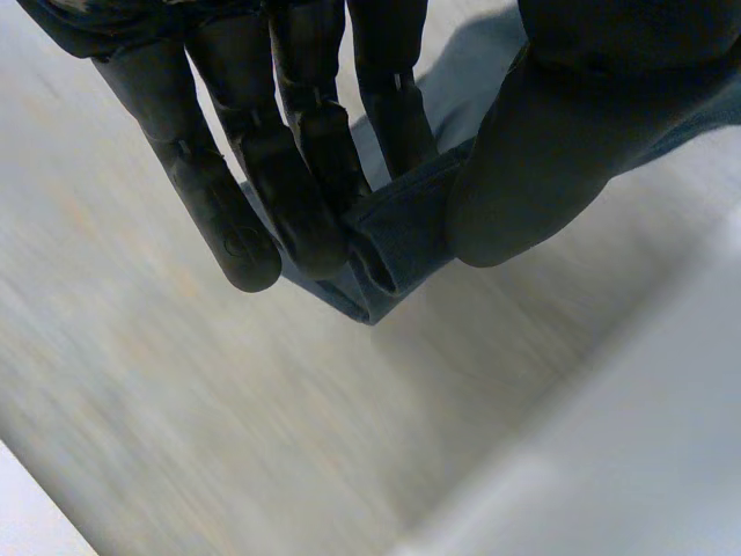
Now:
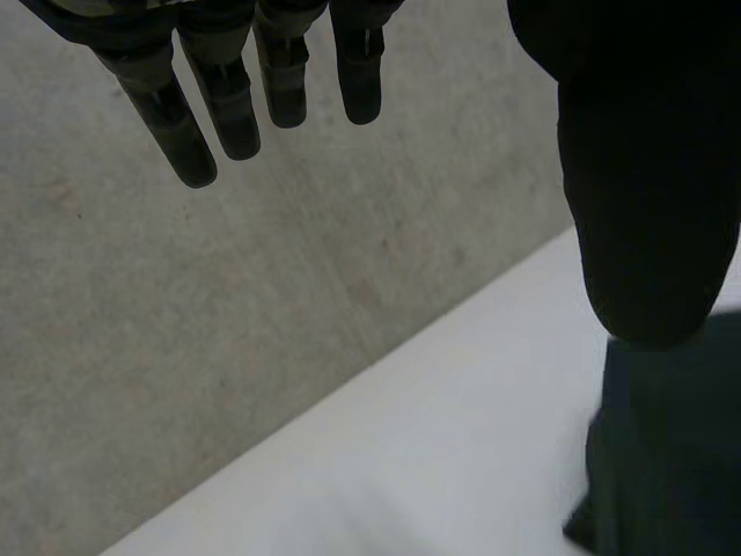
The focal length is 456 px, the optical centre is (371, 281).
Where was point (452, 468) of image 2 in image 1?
out of view
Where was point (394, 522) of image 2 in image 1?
out of view
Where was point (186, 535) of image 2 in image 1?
out of view
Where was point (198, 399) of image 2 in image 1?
[406, 470]
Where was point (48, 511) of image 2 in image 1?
out of view
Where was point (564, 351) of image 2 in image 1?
out of view
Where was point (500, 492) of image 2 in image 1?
out of view
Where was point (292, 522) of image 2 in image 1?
out of view
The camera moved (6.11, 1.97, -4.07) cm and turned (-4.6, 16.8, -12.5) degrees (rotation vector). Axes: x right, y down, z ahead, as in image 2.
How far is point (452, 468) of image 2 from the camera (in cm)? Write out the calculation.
Same point in image 1: out of view, so can't triangulate
Depth by eye: about 40.8 cm
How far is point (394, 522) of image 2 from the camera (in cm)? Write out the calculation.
Same point in image 1: out of view, so can't triangulate
Depth by eye: about 37.8 cm
